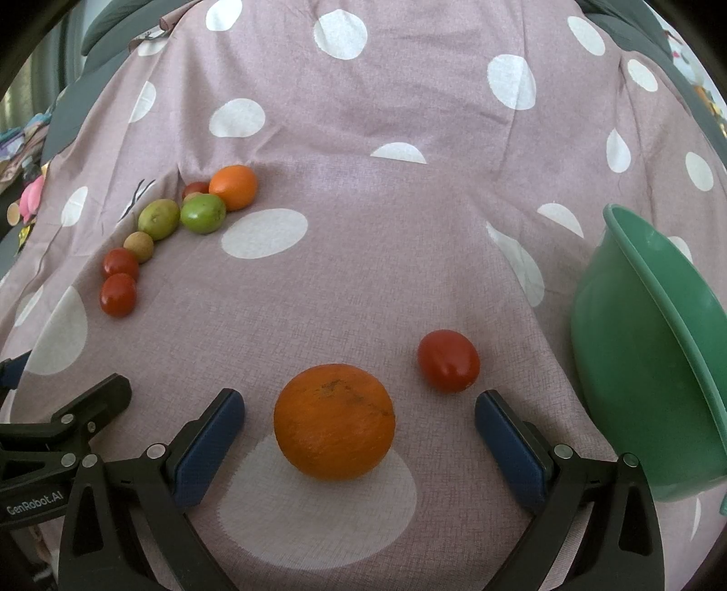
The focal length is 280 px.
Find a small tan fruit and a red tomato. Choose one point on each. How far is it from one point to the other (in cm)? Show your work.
Small tan fruit: at (140, 242), depth ≈ 16.1 cm
Red tomato: at (448, 358), depth ≈ 10.9 cm
Difference across the image ≈ 21.7 cm
Depth difference = 16.1 - 10.9 = 5.2 cm
Distance = √(difference across the image² + depth difference²) = √(21.7² + 5.2²) = 22.3 cm
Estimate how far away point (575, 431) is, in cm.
7.0
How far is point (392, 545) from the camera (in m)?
0.07
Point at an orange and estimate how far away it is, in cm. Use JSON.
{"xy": [334, 421], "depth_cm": 7.5}
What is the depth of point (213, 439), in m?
0.08
